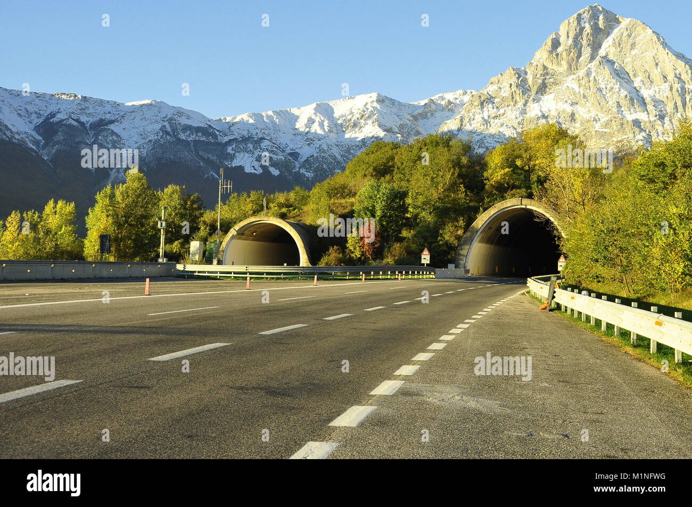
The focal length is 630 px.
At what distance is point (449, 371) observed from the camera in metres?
8.66

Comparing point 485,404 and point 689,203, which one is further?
point 689,203

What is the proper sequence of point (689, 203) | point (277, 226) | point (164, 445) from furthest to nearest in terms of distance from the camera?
point (277, 226) > point (689, 203) > point (164, 445)

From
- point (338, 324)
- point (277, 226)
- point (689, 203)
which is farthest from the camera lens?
point (277, 226)

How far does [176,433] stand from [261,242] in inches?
2844

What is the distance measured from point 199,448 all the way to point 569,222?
46208 mm

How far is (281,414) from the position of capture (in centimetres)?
575

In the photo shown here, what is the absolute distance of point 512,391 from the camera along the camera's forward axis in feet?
24.6

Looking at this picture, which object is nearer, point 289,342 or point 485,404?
point 485,404

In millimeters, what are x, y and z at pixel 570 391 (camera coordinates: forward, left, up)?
(7566, -2704, -1664)

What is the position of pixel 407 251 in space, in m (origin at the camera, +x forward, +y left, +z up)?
(73.00, -7.13, 0.25)

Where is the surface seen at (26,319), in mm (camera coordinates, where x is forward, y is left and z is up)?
(12570, 6373, -1318)

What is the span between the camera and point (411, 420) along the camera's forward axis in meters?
5.71

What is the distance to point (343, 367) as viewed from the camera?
27.9ft

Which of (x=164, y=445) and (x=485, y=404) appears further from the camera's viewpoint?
(x=485, y=404)

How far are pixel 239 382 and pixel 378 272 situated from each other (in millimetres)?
52782

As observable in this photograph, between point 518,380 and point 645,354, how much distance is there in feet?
14.1

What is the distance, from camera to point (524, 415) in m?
6.17

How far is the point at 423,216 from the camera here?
7644 centimetres

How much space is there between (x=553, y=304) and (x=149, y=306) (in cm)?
1472

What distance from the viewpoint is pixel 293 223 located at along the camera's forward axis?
7081cm

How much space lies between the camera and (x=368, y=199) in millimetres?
75000

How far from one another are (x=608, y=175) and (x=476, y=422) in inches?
2343
